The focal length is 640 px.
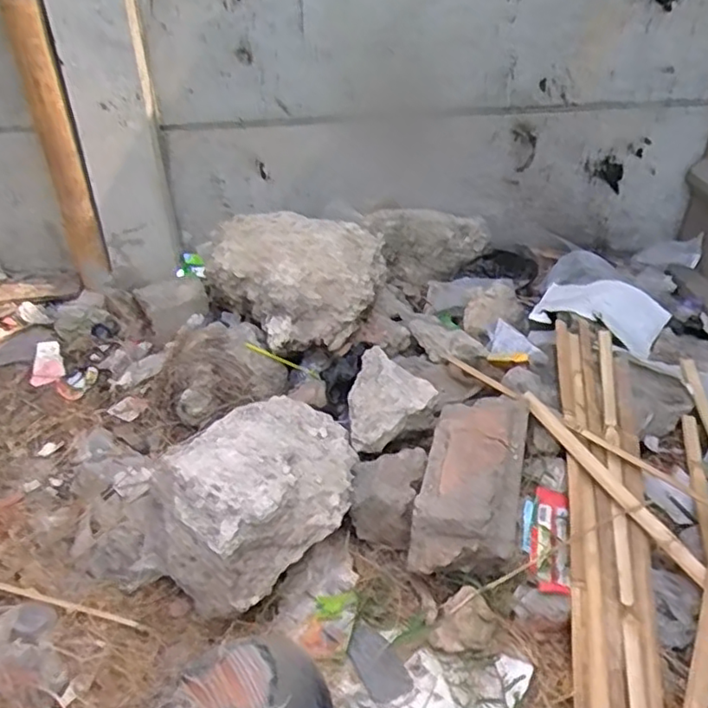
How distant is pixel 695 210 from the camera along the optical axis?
1580 mm

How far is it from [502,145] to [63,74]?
41.02 inches

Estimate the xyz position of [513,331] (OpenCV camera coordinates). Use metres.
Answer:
(0.334, -0.047, 1.346)

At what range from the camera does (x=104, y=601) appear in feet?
3.22

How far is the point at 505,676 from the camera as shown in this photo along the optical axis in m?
0.88

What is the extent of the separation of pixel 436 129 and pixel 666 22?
0.54 m

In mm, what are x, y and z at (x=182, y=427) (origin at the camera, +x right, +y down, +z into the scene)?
(-327, 139, 1220)

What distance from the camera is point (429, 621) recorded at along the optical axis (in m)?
0.92

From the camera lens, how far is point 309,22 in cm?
139.8

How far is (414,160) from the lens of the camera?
159.5 centimetres

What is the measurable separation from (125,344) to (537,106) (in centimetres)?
110.9

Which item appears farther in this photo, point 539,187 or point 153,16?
point 539,187

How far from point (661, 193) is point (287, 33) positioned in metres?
0.98

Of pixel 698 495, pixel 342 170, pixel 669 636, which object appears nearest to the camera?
pixel 669 636

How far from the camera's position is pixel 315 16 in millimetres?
1392

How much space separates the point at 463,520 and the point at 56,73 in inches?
53.07

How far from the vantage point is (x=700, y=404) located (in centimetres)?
123.6

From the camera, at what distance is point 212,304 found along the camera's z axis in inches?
56.99

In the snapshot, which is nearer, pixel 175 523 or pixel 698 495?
pixel 175 523

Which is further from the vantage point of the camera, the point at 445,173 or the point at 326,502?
the point at 445,173

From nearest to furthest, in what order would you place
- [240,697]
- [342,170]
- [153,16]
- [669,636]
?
1. [240,697]
2. [669,636]
3. [153,16]
4. [342,170]

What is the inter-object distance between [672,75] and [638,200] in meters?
0.29

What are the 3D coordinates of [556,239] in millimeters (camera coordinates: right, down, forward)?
(522, -297, 1659)
